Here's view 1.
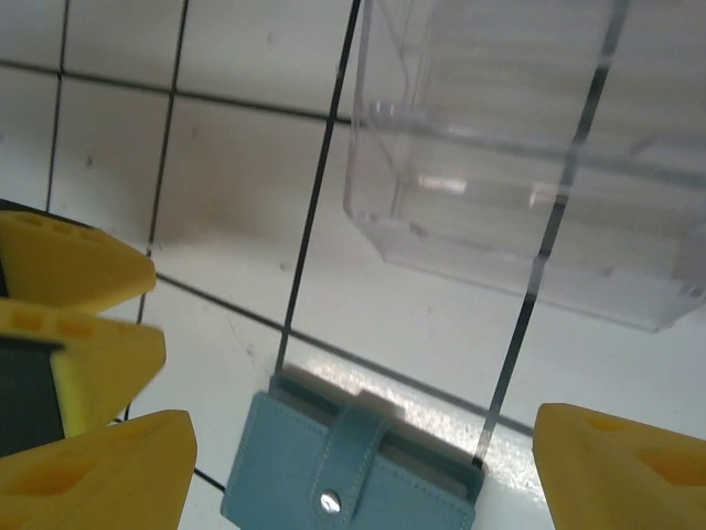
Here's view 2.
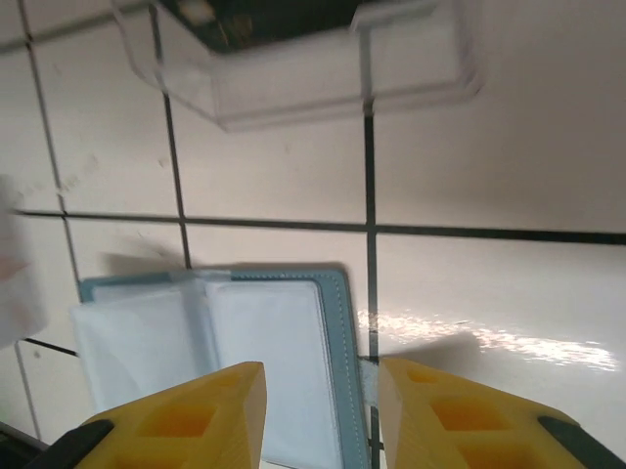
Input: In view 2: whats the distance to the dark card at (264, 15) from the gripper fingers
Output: 115 mm
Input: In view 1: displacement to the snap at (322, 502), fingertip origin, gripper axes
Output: 15 mm left, 95 mm down and 50 mm forward
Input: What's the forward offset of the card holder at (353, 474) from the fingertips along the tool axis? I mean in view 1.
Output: 52 mm
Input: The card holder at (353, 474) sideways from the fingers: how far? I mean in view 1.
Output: 2 mm left
